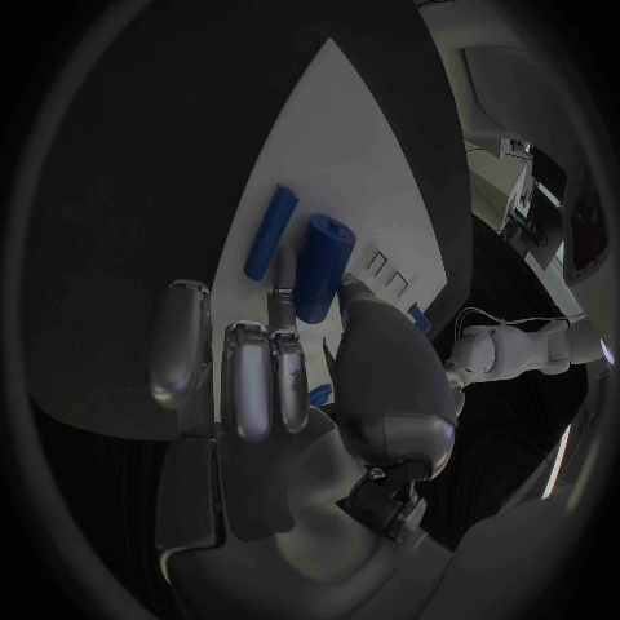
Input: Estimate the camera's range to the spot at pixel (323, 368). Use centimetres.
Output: 26.6
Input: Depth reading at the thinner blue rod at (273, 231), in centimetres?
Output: 9.5
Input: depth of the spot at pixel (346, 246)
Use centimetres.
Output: 9.7
